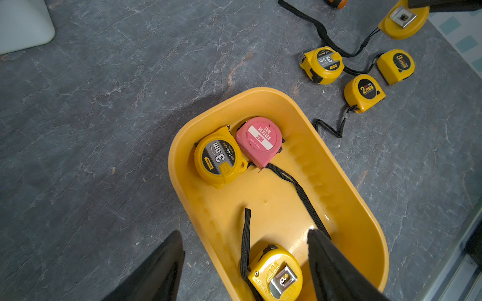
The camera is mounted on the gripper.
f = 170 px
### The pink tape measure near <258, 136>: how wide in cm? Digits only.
5.8

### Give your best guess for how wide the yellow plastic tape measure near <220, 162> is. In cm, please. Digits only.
5.7

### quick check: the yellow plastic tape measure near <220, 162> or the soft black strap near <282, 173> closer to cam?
yellow plastic tape measure

